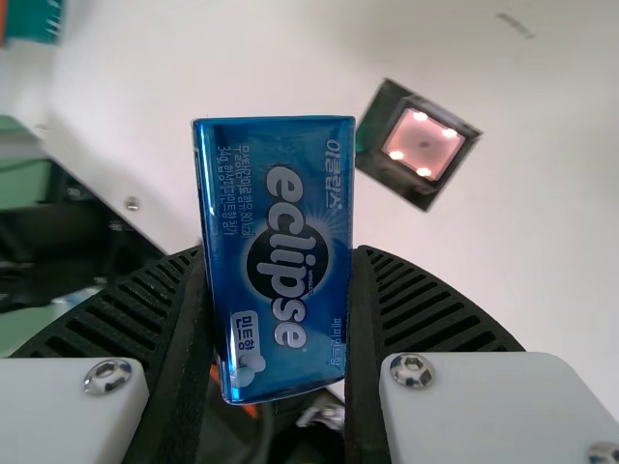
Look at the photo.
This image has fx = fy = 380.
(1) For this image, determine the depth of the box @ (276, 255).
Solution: Approximately 9.5 centimetres.
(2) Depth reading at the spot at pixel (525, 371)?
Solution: Approximately 6.2 centimetres.
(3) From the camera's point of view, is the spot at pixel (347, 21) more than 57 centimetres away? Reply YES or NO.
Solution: NO.
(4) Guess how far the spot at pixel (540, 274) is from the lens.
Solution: Approximately 22.8 centimetres.
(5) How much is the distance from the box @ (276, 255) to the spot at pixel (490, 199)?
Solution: Approximately 18.3 centimetres.
